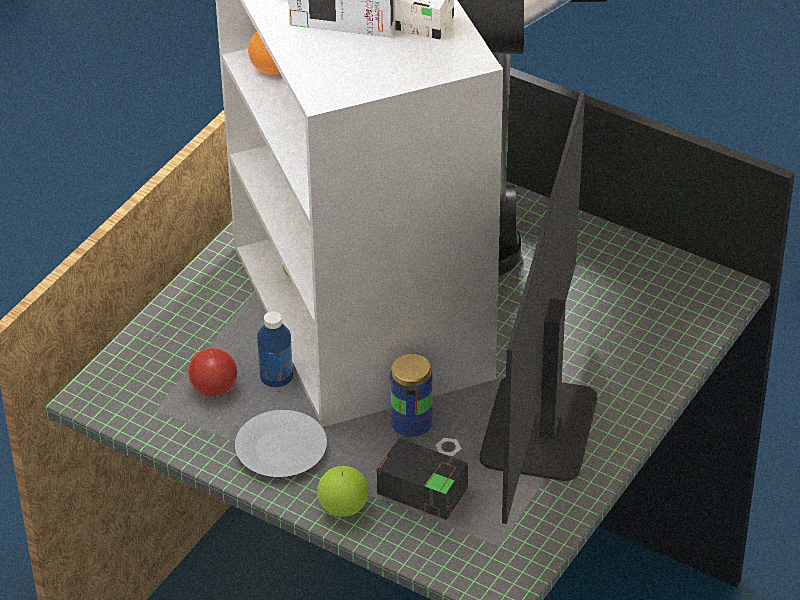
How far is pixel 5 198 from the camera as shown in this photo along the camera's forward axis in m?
5.858

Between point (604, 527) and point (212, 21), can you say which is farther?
point (212, 21)

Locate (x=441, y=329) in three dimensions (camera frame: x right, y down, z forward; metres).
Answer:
(0.069, 0.049, 4.088)

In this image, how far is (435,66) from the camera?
3.762 meters

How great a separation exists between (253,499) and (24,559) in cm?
116.0

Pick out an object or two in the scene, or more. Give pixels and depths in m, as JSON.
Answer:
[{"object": "monitor", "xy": [535, 352], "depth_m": 3.878}, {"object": "plate", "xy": [280, 443], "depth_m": 4.108}]

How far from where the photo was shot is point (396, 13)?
12.488 ft

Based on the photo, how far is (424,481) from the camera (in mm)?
3965

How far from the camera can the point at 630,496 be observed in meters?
4.967

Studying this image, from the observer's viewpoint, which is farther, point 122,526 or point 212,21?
point 212,21

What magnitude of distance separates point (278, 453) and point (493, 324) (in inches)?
16.63

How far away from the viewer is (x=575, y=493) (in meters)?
4.025

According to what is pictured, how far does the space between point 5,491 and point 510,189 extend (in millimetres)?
1443

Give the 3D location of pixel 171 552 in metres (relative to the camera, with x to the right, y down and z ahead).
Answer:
(-0.465, 0.514, 4.971)

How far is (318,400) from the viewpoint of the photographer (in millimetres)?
4112

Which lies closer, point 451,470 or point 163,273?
point 451,470

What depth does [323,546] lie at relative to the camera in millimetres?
3977

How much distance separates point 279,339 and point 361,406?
0.180 meters
